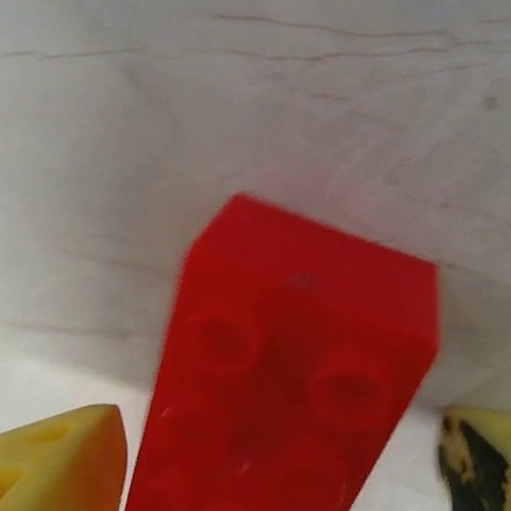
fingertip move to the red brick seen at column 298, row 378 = Right 0.1 cm, up 2.6 cm, back 1.5 cm
